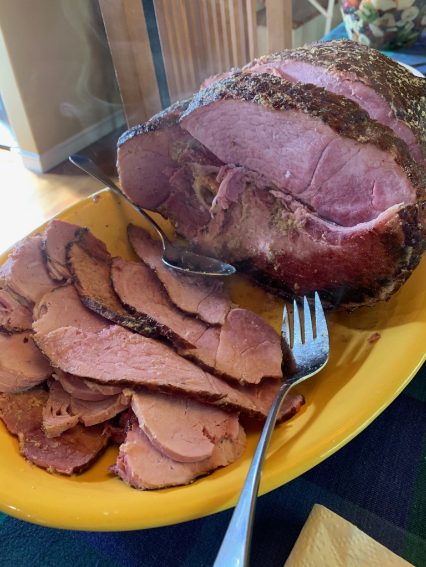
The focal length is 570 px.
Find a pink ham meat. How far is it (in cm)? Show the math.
Pixel: (155, 369)
Endpoints: (34, 337), (298, 410)
Span in the image = √((298 - 34)² + (410 - 337)²) = 274 px
Physical span ≈ 16.7 cm
Distance from the camera = focal length · physical span / span in the image = 570 · 16.7 / 274 = 34.7 cm
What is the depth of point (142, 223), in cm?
50.6
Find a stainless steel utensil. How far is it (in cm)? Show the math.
Pixel: (168, 248)
Endpoints: (71, 155), (230, 274)
Span in the image = √((230 - 71)² + (274 - 155)²) = 199 px
Physical span ≈ 15.7 cm
Distance from the camera = focal length · physical span / span in the image = 570 · 15.7 / 199 = 45.0 cm
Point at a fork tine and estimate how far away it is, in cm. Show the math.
Pixel: (321, 323)
Endpoints: (315, 291), (325, 347)
Span in the image = √((325 - 315)² + (347 - 291)²) = 57 px
Physical span ≈ 3.6 cm
Distance from the camera = focal length · physical span / span in the image = 570 · 3.6 / 57 = 36.0 cm
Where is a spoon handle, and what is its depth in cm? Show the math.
Pixel: (113, 187)
Endpoints: (75, 154), (167, 237)
Span in the image = √((167 - 75)² + (237 - 154)²) = 124 px
Physical span ≈ 10.9 cm
Distance from the camera = focal length · physical span / span in the image = 570 · 10.9 / 124 = 50.1 cm
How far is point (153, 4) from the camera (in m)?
0.635
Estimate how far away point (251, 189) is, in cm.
41.0
